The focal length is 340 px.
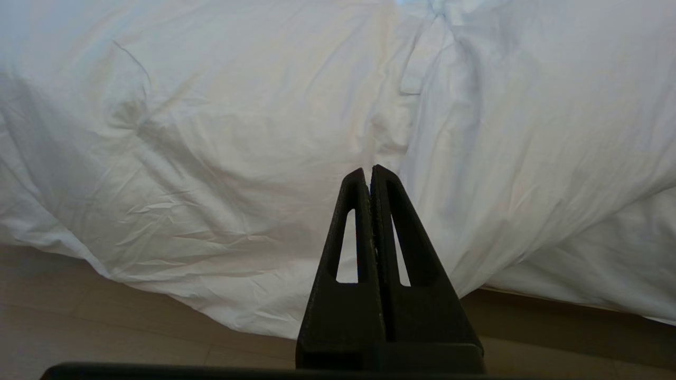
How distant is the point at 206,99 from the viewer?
1.381 ft

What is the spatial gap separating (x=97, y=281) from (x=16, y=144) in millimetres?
488

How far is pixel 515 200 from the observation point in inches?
12.99

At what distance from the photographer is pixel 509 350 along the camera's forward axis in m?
0.73

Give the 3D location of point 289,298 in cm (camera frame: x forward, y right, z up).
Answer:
(43.5, -6.4, -13.3)

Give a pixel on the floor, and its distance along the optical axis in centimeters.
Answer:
(158,316), 77.6 centimeters

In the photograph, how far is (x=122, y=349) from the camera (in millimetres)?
731

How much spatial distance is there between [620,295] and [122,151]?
0.69 meters

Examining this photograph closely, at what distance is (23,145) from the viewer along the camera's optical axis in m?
0.45

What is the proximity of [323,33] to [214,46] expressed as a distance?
149mm

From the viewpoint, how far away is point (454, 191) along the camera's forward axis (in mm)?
343

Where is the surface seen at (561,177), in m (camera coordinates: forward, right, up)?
(0.333, 0.215, 0.015)

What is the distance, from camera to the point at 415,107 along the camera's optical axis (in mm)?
393

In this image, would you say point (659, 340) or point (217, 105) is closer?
point (217, 105)

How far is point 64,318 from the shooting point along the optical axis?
76.4cm

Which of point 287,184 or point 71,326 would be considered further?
point 71,326

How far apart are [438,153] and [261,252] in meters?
0.25

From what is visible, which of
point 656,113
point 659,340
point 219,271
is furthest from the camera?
point 659,340
